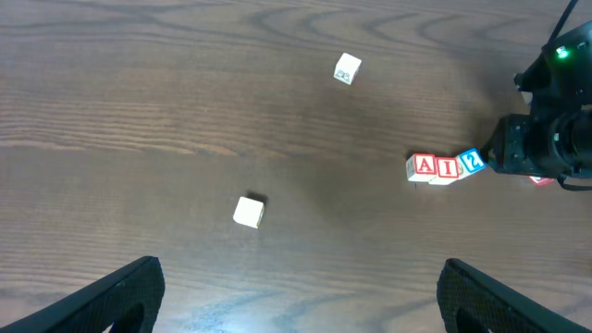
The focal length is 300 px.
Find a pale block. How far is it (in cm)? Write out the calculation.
Pixel: (247, 216)
Edge pixels: (245, 224), (253, 199)
Size in pixels = √((253 - 245)² + (224 - 199)²) = 26 px
Actual size ≈ 3.2 cm
Distance = focal length · actual size / size in pixels = 300 · 3.2 / 26 = 36.9 cm
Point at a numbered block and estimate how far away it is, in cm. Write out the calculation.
Pixel: (447, 166)
Edge pixels: (443, 157), (443, 184)
Size in pixels = 184 - 157 = 27 px
Actual size ≈ 3.7 cm
Distance = focal length · actual size / size in pixels = 300 · 3.7 / 27 = 41.1 cm
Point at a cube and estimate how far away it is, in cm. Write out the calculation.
Pixel: (348, 64)
Edge pixels: (336, 63), (356, 73)
Size in pixels = √((356 - 336)² + (73 - 63)²) = 22 px
Actual size ≈ 3.4 cm
Distance = focal length · actual size / size in pixels = 300 · 3.4 / 22 = 46.4 cm
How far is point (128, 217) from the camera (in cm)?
40.0
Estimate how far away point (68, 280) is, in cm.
37.2
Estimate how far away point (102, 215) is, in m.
0.400
